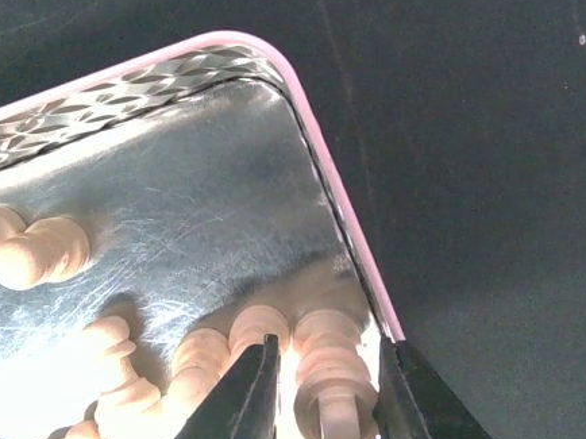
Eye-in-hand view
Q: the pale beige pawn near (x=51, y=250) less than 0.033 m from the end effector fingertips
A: no
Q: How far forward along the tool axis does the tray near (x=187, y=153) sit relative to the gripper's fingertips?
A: 5.1 cm
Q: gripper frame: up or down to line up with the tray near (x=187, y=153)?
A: up
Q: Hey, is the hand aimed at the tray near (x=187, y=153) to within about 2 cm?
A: no
